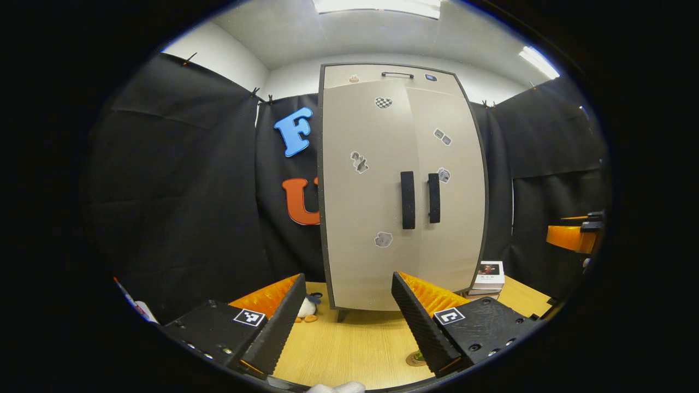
The spot at pixel [237, 165] is less than 210 centimetres from camera, true? (yes/no) Answer: yes
Let me know the depth of the spot at pixel [380, 243]. (Unit: cm) Answer: 43.1
Tell me how far into the scene the spot at pixel [312, 243] sits, measured from the camera. (Unit: cm) Answer: 109.7
How far back from the lens is the spot at pixel [213, 114]? (Unit: cm) Answer: 60.8
Tell me: the spot at pixel [242, 149] or the spot at pixel [338, 322], which is nearer the camera? Answer: spot at pixel [338, 322]
Tell me how far into the scene the spot at pixel [278, 75] sits, measured from the camera. (Unit: cm) Answer: 134.9
